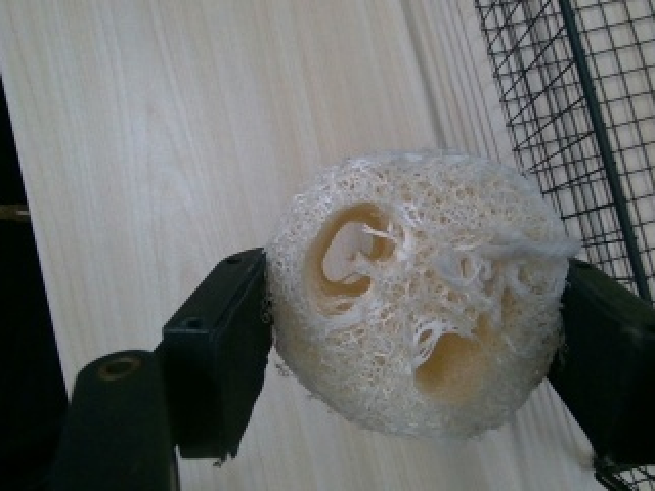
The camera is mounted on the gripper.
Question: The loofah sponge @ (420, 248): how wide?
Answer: Probably around 5.9 centimetres.

